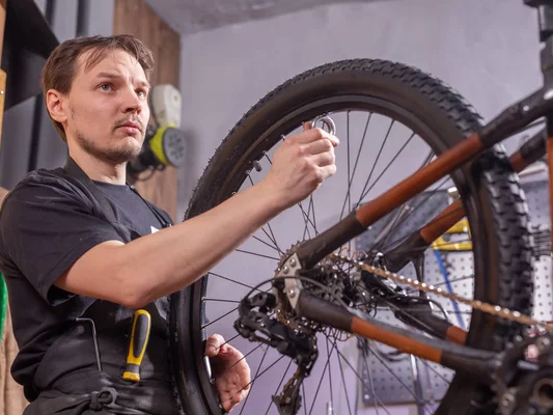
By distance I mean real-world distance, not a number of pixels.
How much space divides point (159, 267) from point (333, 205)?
1936 millimetres

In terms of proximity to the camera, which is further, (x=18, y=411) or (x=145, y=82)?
(x=18, y=411)

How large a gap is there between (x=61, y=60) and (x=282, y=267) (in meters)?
0.65

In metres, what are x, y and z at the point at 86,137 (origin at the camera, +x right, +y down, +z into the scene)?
(-0.33, -0.12, 1.21)

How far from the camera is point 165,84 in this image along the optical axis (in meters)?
3.04

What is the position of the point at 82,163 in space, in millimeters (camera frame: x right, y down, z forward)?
(-338, -77, 1231)

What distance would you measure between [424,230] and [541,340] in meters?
0.38

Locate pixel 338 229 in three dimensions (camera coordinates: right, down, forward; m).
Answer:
(0.07, 0.03, 0.84)

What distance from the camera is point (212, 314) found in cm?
169

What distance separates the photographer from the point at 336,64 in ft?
3.22

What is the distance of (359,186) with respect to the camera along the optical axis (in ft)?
8.85

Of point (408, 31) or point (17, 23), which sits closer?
point (17, 23)

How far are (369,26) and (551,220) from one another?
7.89ft

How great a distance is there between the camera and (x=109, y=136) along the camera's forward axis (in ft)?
3.96

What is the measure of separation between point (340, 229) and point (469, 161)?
0.55ft

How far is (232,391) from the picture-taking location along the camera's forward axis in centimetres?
115

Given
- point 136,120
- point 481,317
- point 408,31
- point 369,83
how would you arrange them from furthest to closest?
point 408,31 → point 136,120 → point 369,83 → point 481,317

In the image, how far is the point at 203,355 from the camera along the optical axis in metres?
1.12

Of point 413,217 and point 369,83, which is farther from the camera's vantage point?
point 413,217

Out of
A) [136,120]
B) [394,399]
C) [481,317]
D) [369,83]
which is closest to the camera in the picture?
[481,317]

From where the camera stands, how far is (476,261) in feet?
2.58

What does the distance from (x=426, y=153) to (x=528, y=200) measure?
55cm

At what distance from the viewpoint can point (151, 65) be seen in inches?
54.4
